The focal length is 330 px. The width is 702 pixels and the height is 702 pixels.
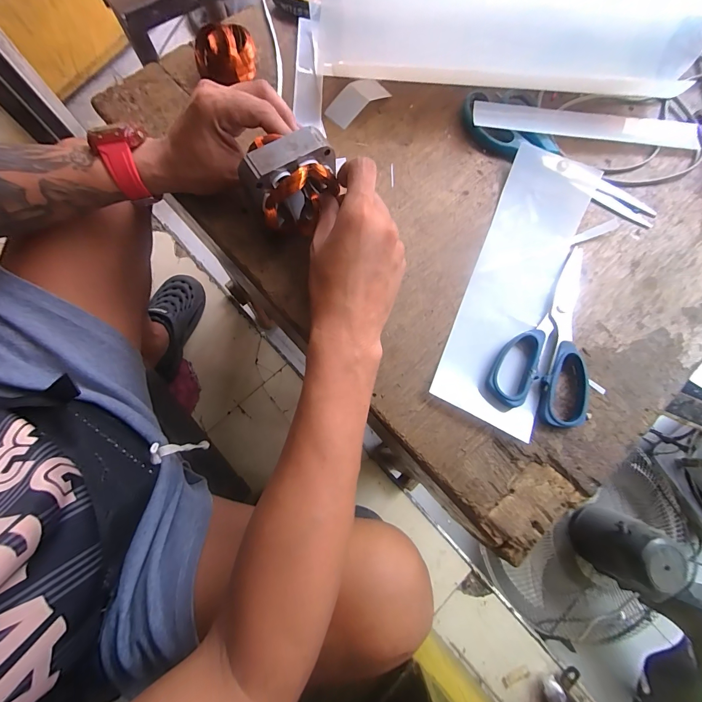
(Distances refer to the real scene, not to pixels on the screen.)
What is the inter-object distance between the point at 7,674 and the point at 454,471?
30.3 cm

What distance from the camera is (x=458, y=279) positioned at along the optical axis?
32.2cm

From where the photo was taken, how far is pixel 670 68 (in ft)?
1.092

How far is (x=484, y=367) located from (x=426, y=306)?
0.077 metres

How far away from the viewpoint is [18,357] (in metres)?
0.360

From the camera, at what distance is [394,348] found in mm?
304

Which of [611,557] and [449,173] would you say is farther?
[611,557]

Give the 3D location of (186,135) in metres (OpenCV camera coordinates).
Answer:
(-0.141, -0.185, 0.281)

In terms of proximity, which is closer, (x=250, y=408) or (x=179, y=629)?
(x=179, y=629)

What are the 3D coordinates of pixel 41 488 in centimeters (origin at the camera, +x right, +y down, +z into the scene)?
(-23.9, 10.6, 25.3)

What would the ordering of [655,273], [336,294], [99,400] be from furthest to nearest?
[99,400]
[655,273]
[336,294]

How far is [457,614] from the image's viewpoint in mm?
681

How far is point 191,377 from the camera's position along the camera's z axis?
2.546 ft

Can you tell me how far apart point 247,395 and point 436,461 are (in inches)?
23.21

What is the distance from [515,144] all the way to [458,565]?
764 mm

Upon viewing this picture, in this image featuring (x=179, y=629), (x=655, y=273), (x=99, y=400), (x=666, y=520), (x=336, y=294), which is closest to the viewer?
(x=336, y=294)

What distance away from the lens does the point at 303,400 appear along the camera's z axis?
238 mm

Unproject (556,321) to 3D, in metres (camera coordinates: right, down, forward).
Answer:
(0.192, -0.028, 0.306)

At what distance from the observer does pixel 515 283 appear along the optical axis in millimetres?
323

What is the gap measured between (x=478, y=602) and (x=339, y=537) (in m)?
0.668

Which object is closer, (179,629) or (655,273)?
(179,629)

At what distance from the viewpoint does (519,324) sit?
12.31 inches

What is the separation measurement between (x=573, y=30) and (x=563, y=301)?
0.278m
